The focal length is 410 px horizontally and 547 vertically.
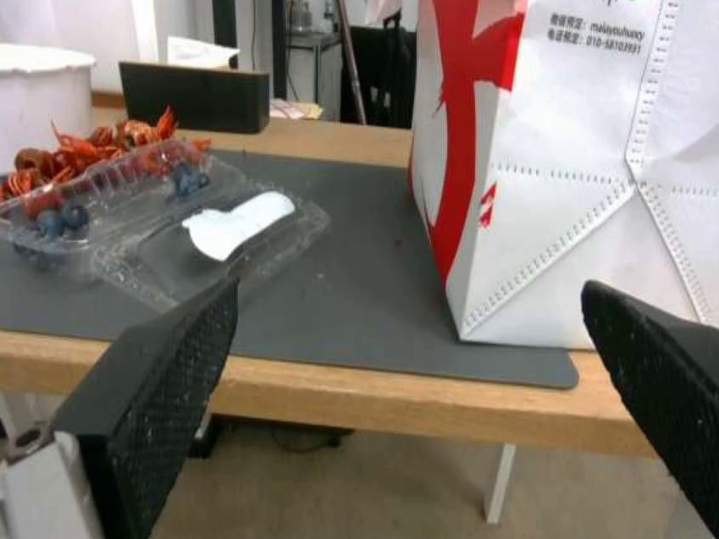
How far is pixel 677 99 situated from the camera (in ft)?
0.817

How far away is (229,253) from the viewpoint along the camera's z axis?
0.372 metres

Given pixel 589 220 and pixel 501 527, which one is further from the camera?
pixel 501 527

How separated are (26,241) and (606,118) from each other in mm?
444

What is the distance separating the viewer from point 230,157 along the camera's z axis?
2.017ft

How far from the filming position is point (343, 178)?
22.61 inches

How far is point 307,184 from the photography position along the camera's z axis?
0.543 metres

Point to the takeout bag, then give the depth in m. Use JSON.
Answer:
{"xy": [611, 152], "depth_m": 0.261}

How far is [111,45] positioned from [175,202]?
58.7cm

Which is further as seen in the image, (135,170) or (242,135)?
(242,135)

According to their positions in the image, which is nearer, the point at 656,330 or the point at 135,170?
the point at 656,330

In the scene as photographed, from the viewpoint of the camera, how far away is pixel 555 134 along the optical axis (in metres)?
0.256

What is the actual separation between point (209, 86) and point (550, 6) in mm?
605

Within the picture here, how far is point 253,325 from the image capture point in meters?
0.300

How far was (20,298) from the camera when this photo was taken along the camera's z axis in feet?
1.022

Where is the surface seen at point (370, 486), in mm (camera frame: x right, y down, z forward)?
(33, 469, 1178)

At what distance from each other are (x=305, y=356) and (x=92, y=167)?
332 millimetres

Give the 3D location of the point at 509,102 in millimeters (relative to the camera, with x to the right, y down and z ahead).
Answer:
(92, -77, 248)
